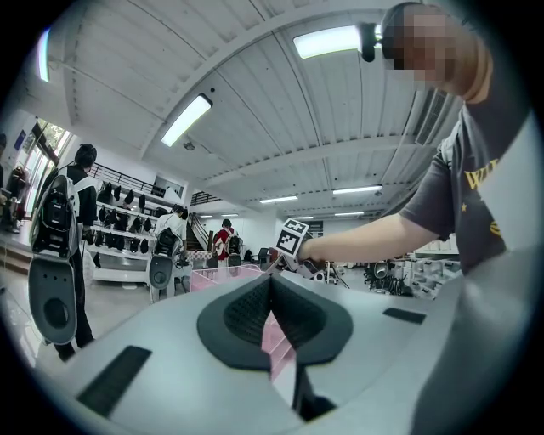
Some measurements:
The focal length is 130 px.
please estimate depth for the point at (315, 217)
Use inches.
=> 208.6 inches.
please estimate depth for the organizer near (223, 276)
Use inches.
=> 19.2 inches.
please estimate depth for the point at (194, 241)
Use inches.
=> 221.6 inches.
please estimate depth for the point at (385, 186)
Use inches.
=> 120.2 inches.
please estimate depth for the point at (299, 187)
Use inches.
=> 150.1 inches.
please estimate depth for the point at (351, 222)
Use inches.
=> 197.4 inches.
